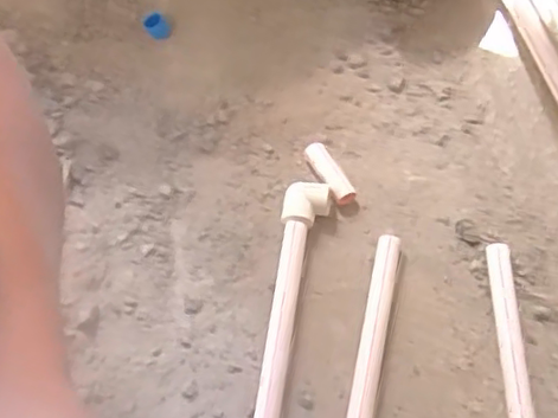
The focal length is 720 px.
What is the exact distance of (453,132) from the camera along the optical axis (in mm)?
709

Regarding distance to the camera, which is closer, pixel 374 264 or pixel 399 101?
pixel 374 264

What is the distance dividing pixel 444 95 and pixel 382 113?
0.221 feet

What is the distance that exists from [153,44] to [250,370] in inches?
15.37

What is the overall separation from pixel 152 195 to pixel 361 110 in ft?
0.750

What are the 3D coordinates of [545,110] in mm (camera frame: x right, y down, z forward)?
(254, -94, 675)

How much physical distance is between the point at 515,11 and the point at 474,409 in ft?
1.231

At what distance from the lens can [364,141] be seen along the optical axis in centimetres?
71.5

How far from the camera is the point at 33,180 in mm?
309

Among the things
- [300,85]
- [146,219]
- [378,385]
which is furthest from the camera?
[300,85]

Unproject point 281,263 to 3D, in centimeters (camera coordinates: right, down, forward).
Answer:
(0.2, 4.8, 64.1)

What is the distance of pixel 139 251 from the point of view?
2.189 feet

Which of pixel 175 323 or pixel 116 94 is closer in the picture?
pixel 175 323

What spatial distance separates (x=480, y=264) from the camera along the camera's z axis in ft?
2.108

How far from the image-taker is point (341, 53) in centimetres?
76.2

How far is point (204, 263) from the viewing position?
2.144ft

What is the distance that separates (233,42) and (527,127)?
1.060 ft

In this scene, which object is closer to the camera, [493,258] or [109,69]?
[493,258]

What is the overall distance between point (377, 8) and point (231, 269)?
1.128 ft

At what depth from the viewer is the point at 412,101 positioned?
731mm

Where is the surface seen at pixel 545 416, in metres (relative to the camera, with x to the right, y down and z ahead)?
(0.215, 0.167, 0.581)

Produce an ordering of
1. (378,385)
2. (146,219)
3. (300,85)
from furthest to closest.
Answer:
(300,85)
(146,219)
(378,385)

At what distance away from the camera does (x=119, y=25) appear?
0.807 m
